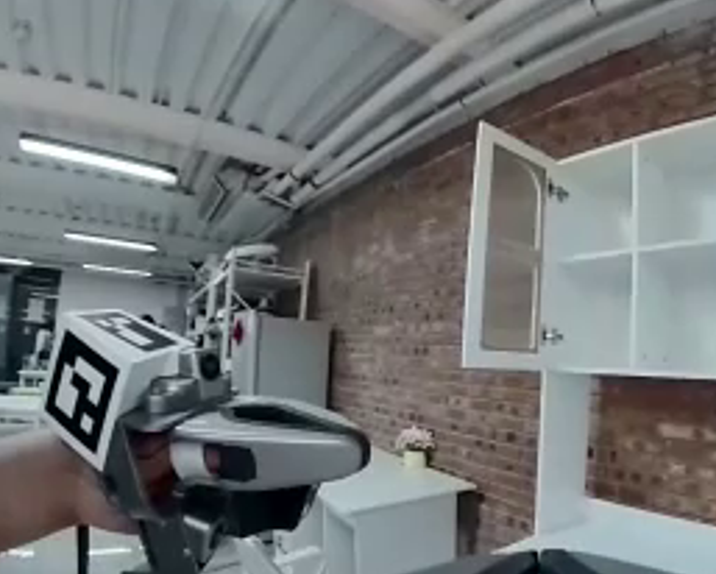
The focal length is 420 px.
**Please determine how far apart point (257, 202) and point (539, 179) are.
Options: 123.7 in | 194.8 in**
123.7 in

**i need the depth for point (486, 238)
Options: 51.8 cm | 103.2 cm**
103.2 cm

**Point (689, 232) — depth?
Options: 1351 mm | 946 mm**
946 mm

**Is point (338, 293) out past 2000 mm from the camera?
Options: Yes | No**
Yes

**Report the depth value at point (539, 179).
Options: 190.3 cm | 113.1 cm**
113.1 cm

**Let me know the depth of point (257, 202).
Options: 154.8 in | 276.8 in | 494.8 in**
154.8 in

